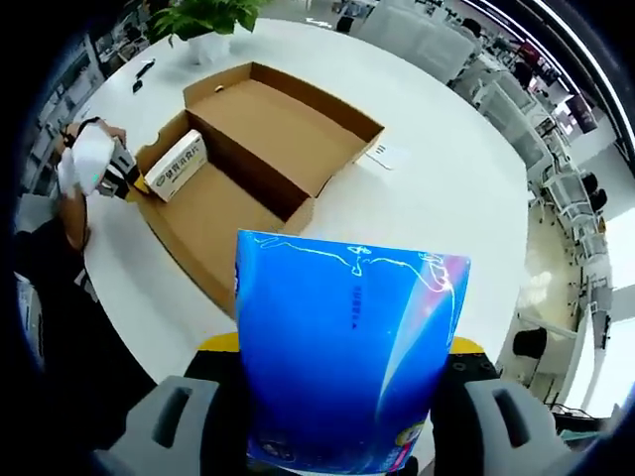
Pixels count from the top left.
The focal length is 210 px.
In this image, the depth of the point at <386, 271> is roughly 7 centimetres.
The z-distance from the camera to the point at <230, 153> is 26 centimetres.
In this image, the point at <393, 76> is behind the point at <255, 150> by roughly 25 centimetres.
The depth of the point at <419, 268> is 7 centimetres.
The distance of the point at <230, 153> from the point at <359, 258> is about 28 centimetres.
The point at <255, 150> and the point at <419, 268> sit about 24 centimetres from each other.
The point at <359, 258> appears at a camera distance of 7 centimetres.
The camera is separated from the point at <452, 348> by 8 centimetres.
